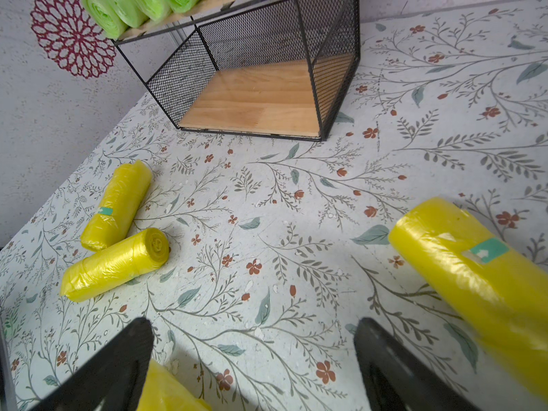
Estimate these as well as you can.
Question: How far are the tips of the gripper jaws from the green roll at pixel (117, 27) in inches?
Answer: Approximately 15.2 inches.

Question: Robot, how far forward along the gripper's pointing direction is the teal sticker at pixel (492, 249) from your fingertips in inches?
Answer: 2.1 inches forward.

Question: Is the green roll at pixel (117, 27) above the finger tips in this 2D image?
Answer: Yes.

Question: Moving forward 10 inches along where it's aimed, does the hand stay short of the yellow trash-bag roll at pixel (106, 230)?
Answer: no

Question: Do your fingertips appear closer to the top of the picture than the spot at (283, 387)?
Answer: Yes.

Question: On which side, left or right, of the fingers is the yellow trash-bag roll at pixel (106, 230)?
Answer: My answer: left.

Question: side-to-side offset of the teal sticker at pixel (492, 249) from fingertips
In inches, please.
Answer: 5.8 inches right or so.

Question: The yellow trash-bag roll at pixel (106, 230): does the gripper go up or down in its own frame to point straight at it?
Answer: The gripper should go down.

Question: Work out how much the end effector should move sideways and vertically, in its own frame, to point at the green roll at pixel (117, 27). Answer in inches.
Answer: It's 7.3 inches left and 5.7 inches up.

